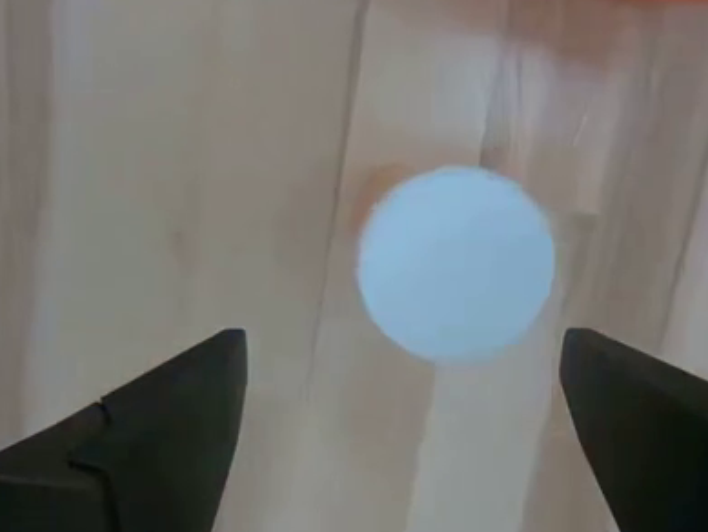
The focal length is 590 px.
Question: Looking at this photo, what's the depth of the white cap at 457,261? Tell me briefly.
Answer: That's 0.131 metres.

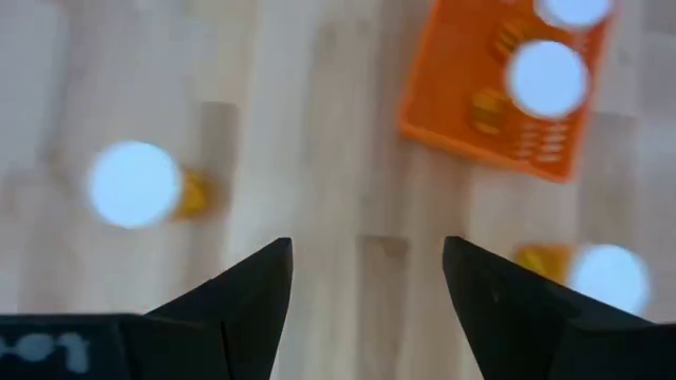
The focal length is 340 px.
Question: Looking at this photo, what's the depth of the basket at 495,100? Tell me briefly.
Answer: That's 0.261 metres.

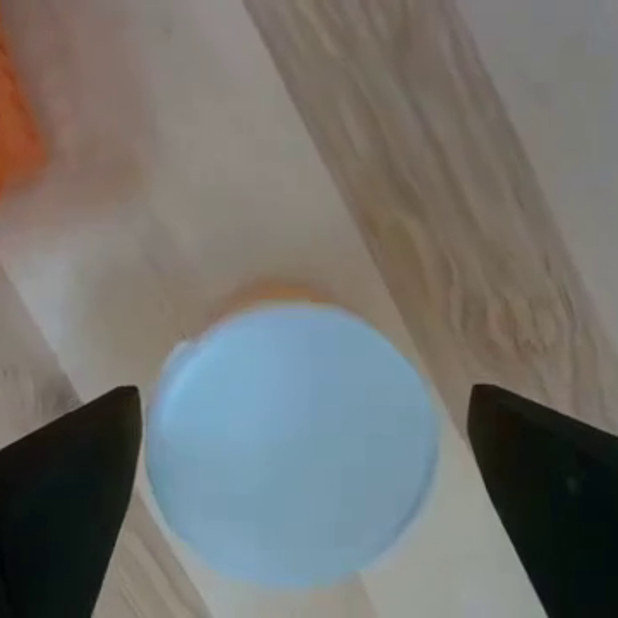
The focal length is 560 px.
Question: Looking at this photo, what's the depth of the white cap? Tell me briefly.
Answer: That's 0.084 metres.

